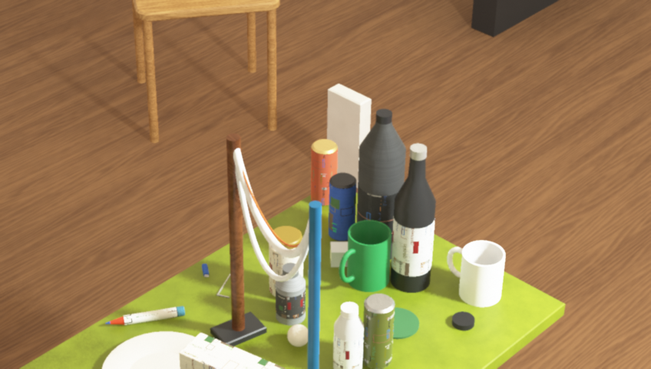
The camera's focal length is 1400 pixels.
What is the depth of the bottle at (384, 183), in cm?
267.3
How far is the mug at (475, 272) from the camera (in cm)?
260.6
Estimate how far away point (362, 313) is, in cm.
258.5
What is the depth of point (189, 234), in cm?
402.6
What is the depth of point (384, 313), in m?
2.384
